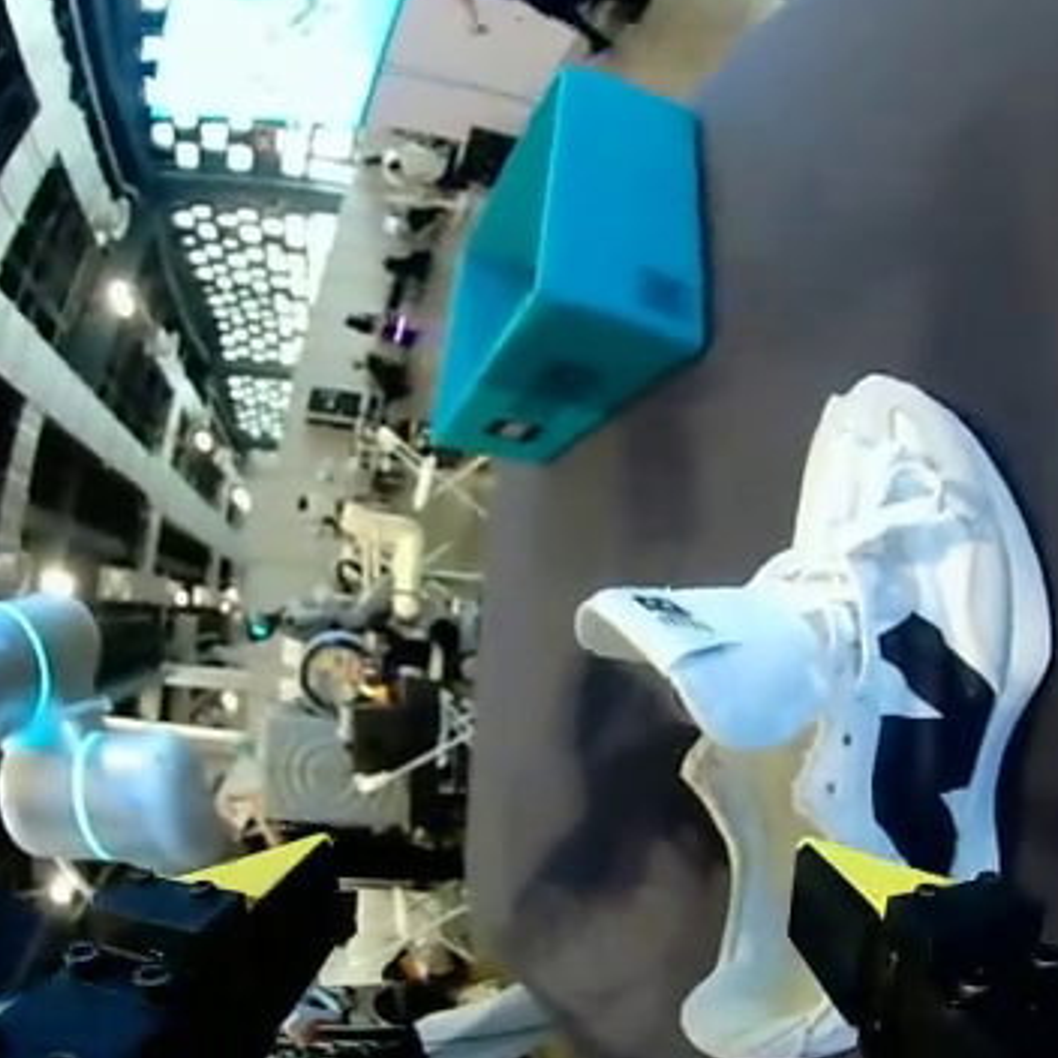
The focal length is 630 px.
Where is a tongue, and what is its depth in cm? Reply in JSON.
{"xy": [737, 653], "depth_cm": 17.2}
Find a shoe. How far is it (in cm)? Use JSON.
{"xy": [761, 1008], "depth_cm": 19.2}
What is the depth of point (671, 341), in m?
0.44
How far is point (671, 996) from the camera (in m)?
0.41
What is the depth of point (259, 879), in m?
0.09
